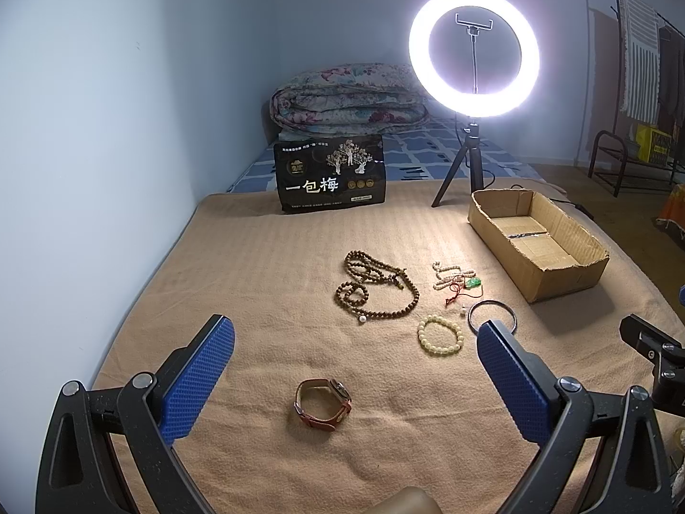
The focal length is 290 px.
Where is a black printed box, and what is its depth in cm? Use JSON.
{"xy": [321, 174], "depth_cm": 60.5}
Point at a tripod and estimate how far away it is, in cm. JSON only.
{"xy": [469, 146], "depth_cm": 54.0}
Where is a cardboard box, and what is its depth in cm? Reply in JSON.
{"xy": [543, 247], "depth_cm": 45.6}
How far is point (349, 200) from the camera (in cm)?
63.1
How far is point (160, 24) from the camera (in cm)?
41.0
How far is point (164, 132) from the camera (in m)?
0.509
